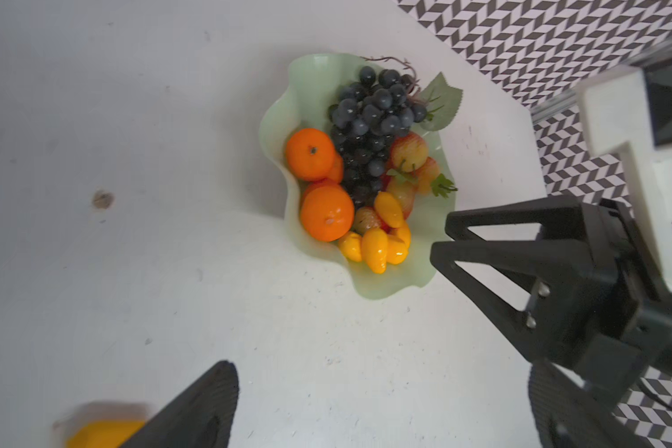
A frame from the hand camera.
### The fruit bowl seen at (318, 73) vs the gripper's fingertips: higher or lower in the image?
The fruit bowl seen at (318, 73) is higher in the image.

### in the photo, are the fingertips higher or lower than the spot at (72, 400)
The fingertips are higher in the photo.

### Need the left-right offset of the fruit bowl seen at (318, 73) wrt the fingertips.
Something like 0.044 metres left.

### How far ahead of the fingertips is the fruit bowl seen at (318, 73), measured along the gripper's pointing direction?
Close to 0.239 metres.

